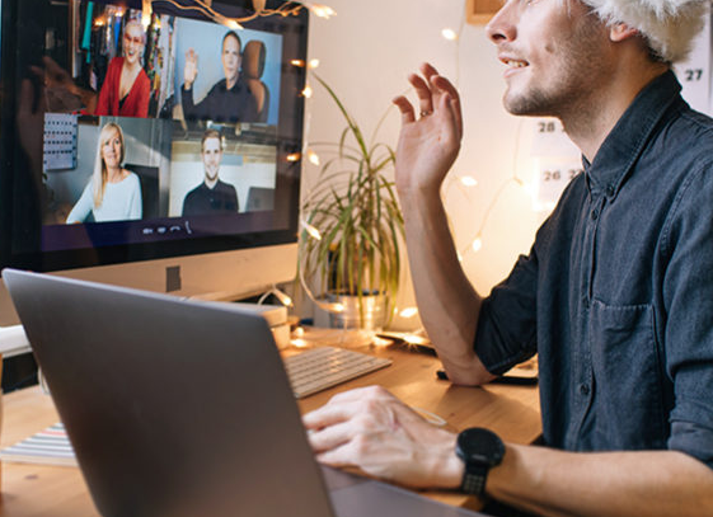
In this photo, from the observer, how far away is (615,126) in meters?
1.21

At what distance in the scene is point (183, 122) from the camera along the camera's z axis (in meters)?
1.36

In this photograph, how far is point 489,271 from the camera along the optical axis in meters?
1.98

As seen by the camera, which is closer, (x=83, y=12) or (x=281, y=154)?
(x=83, y=12)

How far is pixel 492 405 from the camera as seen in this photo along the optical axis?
4.35ft

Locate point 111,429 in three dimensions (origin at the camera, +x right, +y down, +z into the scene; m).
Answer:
(-0.21, 0.15, 0.79)

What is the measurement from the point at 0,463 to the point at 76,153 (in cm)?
45

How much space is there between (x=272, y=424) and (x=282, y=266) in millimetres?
999

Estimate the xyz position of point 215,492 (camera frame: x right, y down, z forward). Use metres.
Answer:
(-0.11, 0.18, 0.71)

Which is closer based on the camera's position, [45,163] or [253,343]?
[253,343]

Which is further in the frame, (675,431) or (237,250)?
(237,250)

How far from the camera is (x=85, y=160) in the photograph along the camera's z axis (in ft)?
4.00

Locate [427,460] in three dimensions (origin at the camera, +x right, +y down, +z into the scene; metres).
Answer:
(0.07, 0.20, 0.92)

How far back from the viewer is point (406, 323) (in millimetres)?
2043

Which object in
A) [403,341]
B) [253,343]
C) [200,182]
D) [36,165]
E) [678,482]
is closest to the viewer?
[253,343]

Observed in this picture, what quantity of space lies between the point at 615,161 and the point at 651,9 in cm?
21

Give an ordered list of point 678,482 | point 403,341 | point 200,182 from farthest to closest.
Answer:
1. point 403,341
2. point 200,182
3. point 678,482

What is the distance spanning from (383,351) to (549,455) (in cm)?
72

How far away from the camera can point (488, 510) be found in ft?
4.47

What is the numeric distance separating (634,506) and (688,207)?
0.34m

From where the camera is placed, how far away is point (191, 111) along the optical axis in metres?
1.37

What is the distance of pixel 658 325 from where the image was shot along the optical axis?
1.07 m

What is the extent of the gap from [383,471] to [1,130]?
63 centimetres
